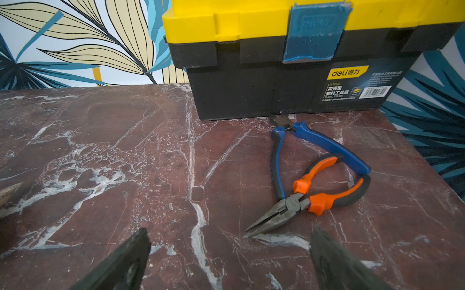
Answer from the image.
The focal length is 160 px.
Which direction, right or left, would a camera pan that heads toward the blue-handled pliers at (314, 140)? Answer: right
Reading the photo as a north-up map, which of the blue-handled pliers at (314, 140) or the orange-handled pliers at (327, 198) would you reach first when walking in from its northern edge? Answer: the blue-handled pliers
